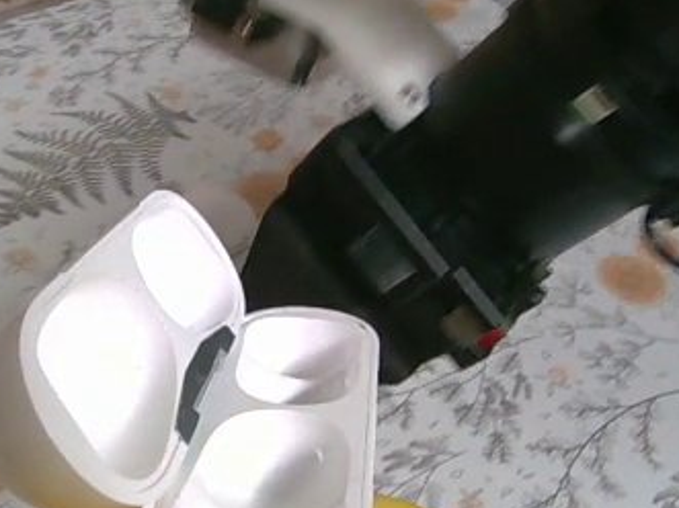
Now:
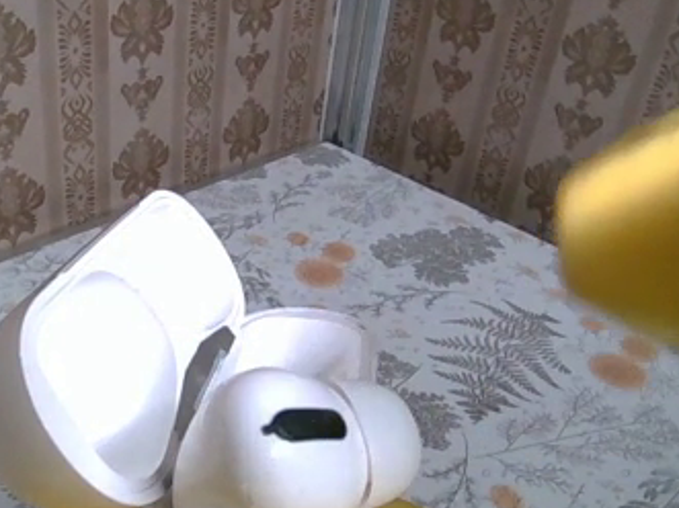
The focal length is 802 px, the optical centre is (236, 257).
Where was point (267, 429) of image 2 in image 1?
moved
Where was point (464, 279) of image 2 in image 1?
hidden
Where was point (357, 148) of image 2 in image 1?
out of view
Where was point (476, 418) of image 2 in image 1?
hidden
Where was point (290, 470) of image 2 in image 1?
moved
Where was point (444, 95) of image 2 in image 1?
out of view
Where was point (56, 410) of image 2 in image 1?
on the gripper
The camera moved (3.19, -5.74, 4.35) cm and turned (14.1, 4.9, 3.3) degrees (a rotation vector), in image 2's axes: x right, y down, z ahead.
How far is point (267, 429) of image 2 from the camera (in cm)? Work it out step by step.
In image 1: it moved, so can't triangulate
Depth by eye ≈ 6.8 cm
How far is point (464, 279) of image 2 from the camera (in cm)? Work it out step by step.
In image 1: hidden, so can't triangulate
Depth by eye ≈ 67.8 cm
